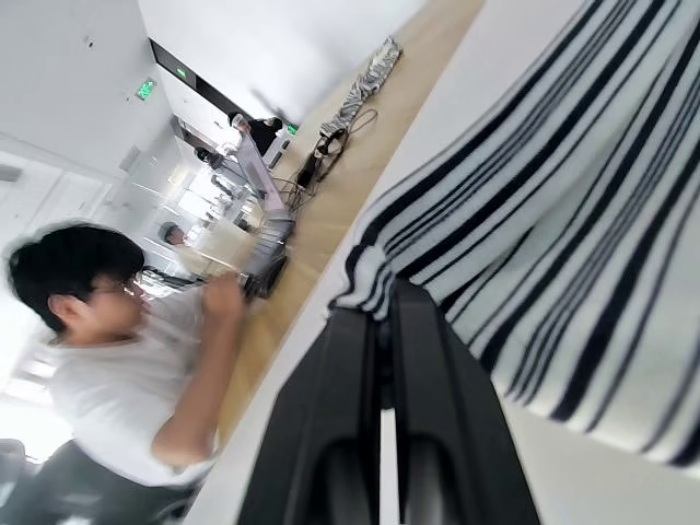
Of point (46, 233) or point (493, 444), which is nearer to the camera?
point (493, 444)

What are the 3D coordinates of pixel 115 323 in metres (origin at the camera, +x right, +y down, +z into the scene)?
(-0.507, 0.089, 0.679)

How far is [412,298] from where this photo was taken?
7.7 centimetres

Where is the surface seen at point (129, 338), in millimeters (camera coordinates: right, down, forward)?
(-493, 124, 702)

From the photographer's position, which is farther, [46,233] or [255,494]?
[46,233]

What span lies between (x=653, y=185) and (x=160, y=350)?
2.650ft

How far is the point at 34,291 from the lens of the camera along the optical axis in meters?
0.634

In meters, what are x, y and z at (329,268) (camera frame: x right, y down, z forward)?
(-0.050, -0.017, 0.501)

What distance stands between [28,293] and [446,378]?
87.3 centimetres

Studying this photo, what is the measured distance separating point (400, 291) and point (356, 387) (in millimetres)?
29

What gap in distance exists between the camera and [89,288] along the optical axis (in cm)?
65.8

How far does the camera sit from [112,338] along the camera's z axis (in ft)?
2.256

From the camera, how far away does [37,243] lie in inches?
25.77

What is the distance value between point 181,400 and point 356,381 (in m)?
0.667

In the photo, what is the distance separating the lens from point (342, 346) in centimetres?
6.7

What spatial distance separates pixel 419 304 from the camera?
7.6cm

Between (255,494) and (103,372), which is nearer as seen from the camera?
(255,494)

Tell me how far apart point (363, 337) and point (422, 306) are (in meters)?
0.016

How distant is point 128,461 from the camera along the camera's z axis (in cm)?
57.5

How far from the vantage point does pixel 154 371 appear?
655mm

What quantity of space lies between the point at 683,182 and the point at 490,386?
171 mm
